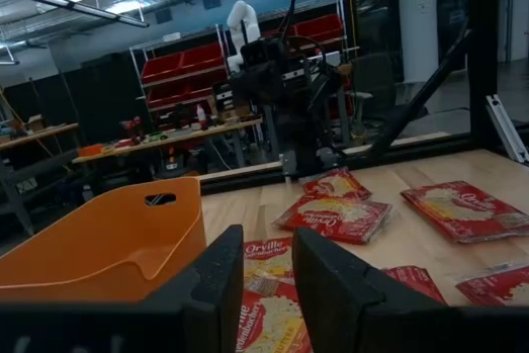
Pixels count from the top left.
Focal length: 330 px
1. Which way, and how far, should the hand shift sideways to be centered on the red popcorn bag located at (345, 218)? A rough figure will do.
15 centimeters right
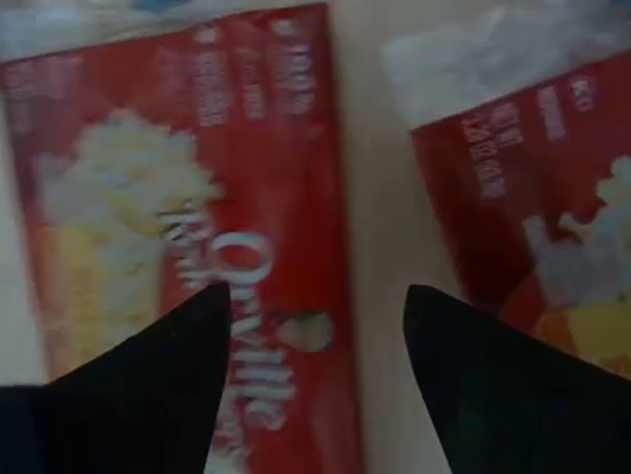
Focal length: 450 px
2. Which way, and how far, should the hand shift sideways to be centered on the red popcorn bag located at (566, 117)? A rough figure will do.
5 centimeters right
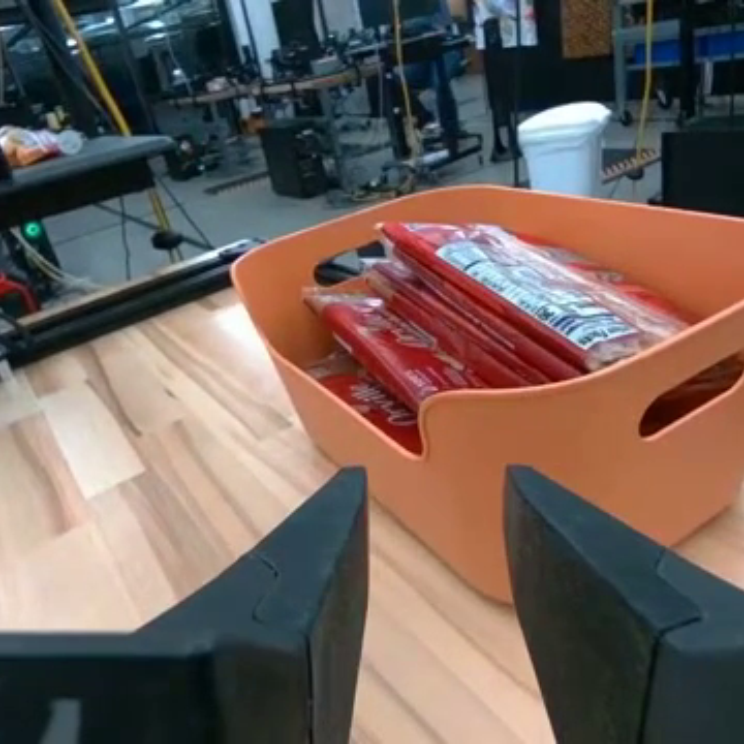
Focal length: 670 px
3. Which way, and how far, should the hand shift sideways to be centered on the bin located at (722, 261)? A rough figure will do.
15 centimeters right
